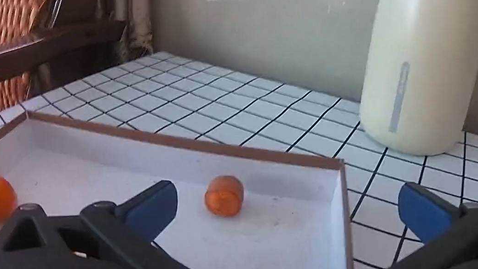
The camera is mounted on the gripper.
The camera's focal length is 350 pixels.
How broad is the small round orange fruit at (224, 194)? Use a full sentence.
To fit around the small round orange fruit at (224, 194), the fingers should spread 3.0 centimeters.
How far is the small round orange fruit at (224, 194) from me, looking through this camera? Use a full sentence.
The range from the camera to the small round orange fruit at (224, 194) is 24.9 centimeters.
